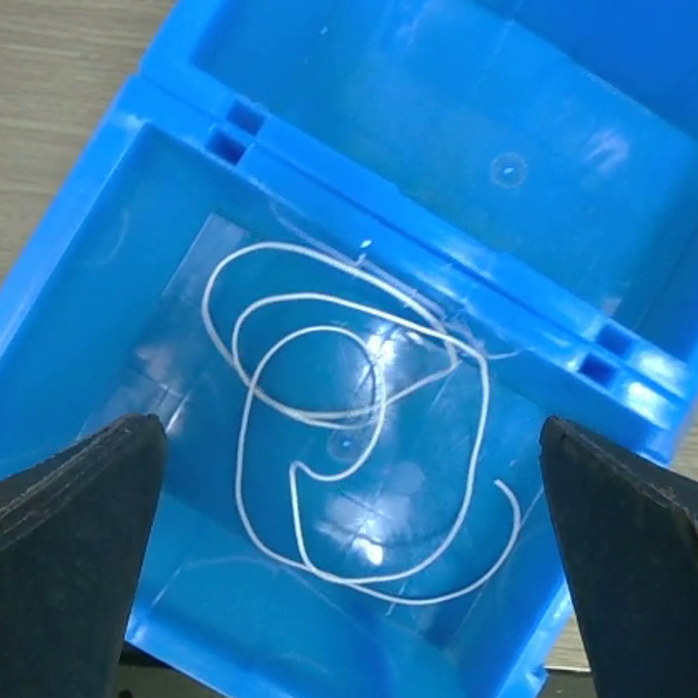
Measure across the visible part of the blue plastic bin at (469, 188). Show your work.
True size ≈ 20.3 cm
Opposite edges: (127, 83), (694, 406)
Apparent size = sqrt((694 - 127)^2 + (406 - 83)^2) = 653 px
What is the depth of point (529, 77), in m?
0.312
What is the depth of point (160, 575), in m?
0.224
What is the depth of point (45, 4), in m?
0.301
